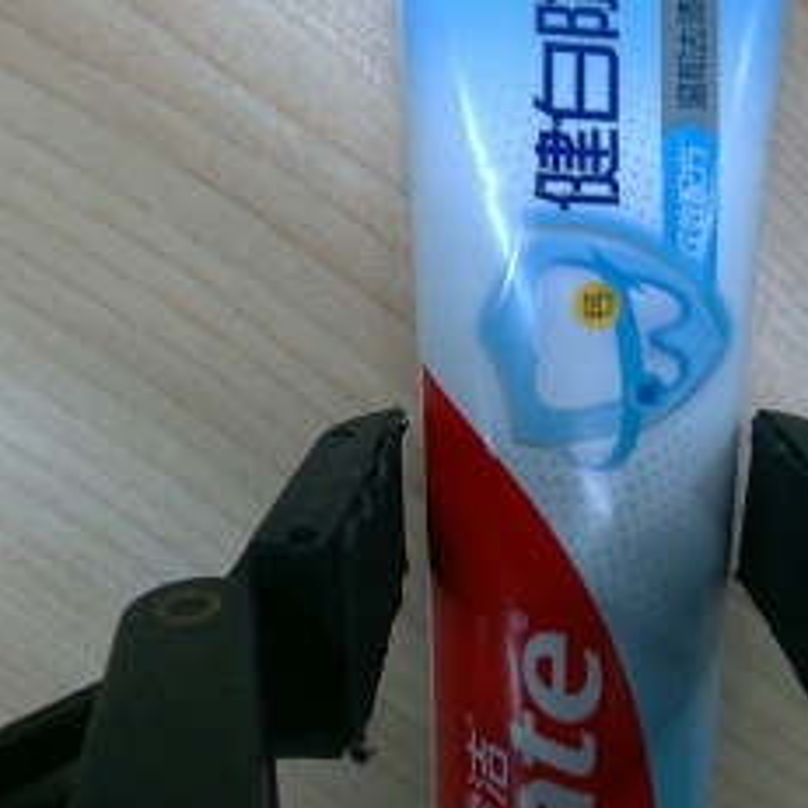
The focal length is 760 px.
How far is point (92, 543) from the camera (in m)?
0.120
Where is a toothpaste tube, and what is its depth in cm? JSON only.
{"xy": [589, 110], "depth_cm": 9.1}
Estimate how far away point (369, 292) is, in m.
0.115
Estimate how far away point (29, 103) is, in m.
0.110
